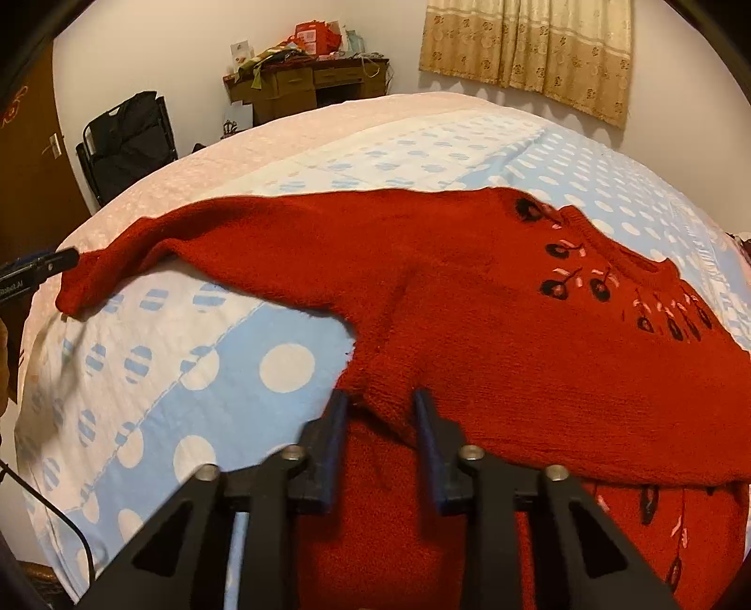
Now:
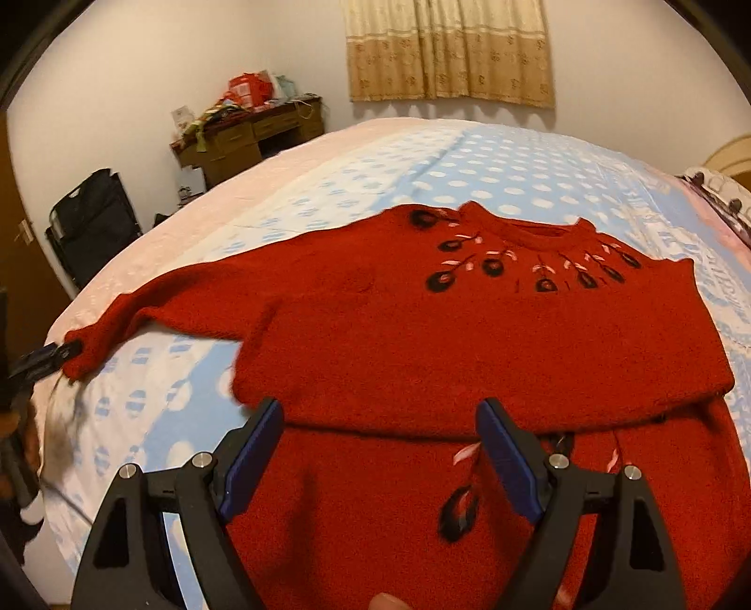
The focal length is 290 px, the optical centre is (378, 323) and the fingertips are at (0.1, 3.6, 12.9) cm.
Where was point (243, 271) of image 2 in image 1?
[307, 216]
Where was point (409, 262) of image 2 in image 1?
[519, 257]
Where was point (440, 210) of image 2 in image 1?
[545, 206]
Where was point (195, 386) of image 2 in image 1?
[225, 361]
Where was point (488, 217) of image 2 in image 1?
[590, 228]
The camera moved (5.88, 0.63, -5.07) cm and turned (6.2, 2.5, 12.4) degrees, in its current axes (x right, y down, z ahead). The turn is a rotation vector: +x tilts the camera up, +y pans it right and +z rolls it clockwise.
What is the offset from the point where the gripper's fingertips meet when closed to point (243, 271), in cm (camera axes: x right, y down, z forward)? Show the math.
Same point in image 1: (307, 216)
Lens distortion: too large to triangulate
Estimated depth ~ 27.6 cm
Right of the camera ~ -14.1 cm
Down from the camera ~ -5.5 cm
From the fingertips = (right, down, depth) - fingertips = (-14.1, -5.5, 27.6) - (0.1, 3.6, 12.9) = (-14.2, -9.1, 14.7) cm
Between the fingers? no
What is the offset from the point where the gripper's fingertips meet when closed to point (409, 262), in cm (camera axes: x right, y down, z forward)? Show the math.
Same point in image 1: (519, 257)
Lens distortion: too large to triangulate
Estimated depth ~ 25.4 cm
Right of the camera ~ 2.8 cm
Down from the camera ~ -5.5 cm
From the fingertips = (right, down, depth) - fingertips = (2.8, -5.5, 25.4) - (0.1, 3.6, 12.9) = (2.7, -9.1, 12.5) cm
Between the fingers? no
